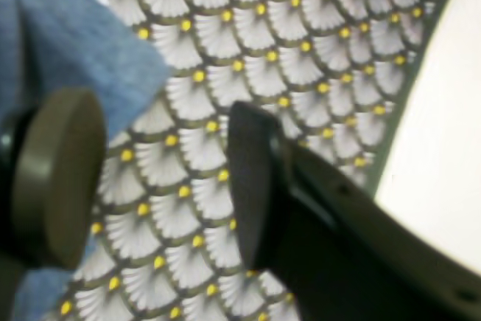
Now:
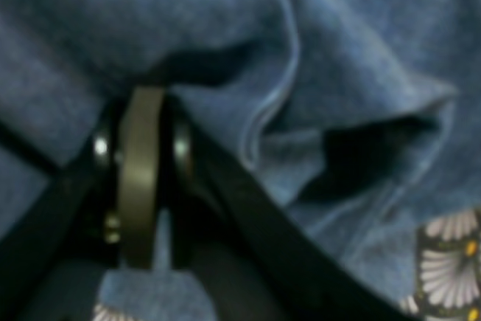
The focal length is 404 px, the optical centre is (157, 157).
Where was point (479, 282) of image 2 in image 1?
[161, 237]
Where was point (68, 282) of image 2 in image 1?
on the gripper
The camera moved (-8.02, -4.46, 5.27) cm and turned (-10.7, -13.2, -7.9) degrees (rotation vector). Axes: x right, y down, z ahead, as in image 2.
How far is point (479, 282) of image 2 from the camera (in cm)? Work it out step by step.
Same point in image 1: (161, 237)
Lens distortion: small
Without the rotation = (161, 237) rotated by (10.7, 13.2, 7.9) degrees = (249, 168)
Parallax in x = 249 - 479 = -230 px
Pixels from centre = 249 - 157 = 92 px
Depth = (focal length × move right - pixels from centre × move ahead) / parallax = (404 × (-8.02) - 92 × 5.27) / (-230) = (-3240.08 - 484.84) / (-230) = -3724.92 / (-230) = 16.2 cm
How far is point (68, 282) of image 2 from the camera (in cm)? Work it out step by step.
Same point in image 1: it moves with the camera, so can't triangulate
Depth by eye ≈ 7.2 cm
